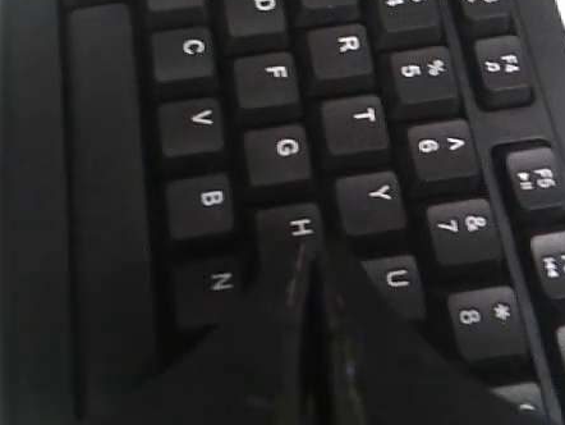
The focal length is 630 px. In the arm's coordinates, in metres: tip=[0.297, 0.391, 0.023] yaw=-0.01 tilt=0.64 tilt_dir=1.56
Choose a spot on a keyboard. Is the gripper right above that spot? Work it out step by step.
Keyboard: pixel (256, 56)
Spot straight below the gripper: (310, 321)
Offset right in the picture: about -0.015 m
Offset up in the picture: about 0.061 m
Picture right, in the arm's axes = (cos(yaw), sin(yaw)) = (cos(-0.01), sin(-0.01)) = (1.000, -0.010)
Picture up, in the arm's axes = (-sin(yaw), cos(yaw)) = (0.010, 1.000)
Move = offset right * picture right + offset up * picture up = -0.015 * (1.000, -0.010) + 0.061 * (0.010, 1.000) = (-0.014, 0.061) m
Goal = tip + move = (0.297, 0.391) + (-0.014, 0.061) = (0.283, 0.452) m
Distance to move = sqrt((-0.014)^2 + 0.061^2) = 0.063 m
Lined up (within 0.02 m)? 0.063 >= 0.02, so no
